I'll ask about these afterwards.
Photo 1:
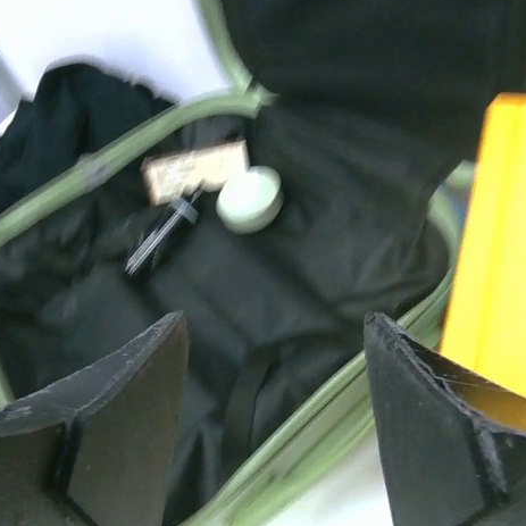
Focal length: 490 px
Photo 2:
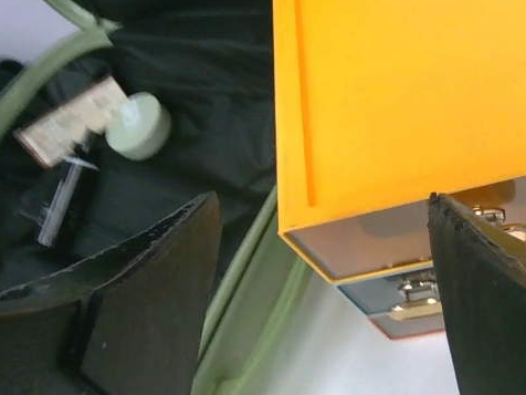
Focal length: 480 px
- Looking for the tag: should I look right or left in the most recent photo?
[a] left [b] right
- a
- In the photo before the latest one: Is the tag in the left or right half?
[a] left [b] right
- a
